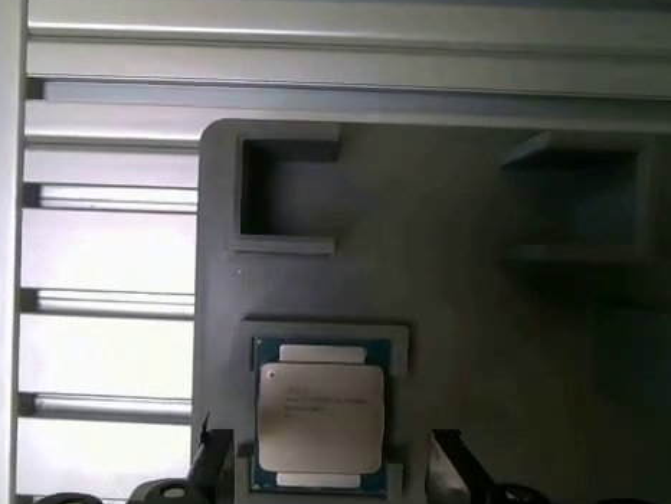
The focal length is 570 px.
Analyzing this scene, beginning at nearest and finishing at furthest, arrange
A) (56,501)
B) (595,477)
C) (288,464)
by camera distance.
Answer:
(56,501), (288,464), (595,477)

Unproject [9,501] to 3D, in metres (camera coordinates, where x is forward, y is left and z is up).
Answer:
(0.203, 0.125, -0.096)

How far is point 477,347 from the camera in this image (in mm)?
208

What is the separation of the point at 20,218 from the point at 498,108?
0.599 ft

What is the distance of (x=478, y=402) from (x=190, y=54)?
0.165 metres

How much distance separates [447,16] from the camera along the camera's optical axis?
0.215 m

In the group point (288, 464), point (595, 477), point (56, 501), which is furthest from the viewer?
point (595, 477)

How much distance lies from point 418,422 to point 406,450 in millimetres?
11

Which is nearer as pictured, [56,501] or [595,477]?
[56,501]

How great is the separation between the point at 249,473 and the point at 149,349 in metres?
0.059

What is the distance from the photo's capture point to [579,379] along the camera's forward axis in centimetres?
21.1

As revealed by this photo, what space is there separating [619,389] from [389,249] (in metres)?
0.089

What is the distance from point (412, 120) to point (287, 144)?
0.059 metres

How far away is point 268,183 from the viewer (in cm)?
20.3

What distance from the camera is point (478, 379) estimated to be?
0.208 metres

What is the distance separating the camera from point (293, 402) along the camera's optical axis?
189 mm

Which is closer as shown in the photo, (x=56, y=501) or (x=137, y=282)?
(x=56, y=501)

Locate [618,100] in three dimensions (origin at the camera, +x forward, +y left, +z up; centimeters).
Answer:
(22.0, -10.4, 5.6)

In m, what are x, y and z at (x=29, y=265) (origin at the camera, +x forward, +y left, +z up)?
(0.204, 0.115, -0.005)

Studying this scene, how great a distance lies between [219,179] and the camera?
0.659ft

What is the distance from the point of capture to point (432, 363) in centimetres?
20.7

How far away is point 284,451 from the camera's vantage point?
18.9 cm

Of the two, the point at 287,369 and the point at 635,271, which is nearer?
the point at 287,369
